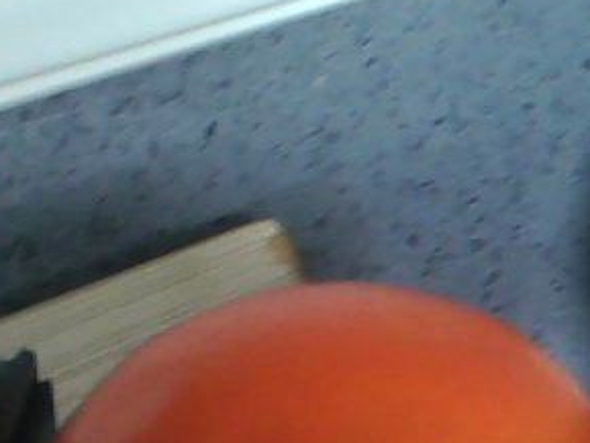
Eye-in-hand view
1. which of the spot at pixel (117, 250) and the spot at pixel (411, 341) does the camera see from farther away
the spot at pixel (117, 250)
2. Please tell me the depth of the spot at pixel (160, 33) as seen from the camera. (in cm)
~21.7 centimetres
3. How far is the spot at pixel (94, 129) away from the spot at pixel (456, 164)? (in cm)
~8.4 centimetres
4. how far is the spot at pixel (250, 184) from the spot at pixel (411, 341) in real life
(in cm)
~13.0 centimetres
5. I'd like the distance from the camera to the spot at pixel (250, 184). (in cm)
~22.3 centimetres
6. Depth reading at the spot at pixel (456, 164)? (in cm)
~23.7 centimetres
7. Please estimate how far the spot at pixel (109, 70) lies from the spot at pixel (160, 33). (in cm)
~1.6 centimetres
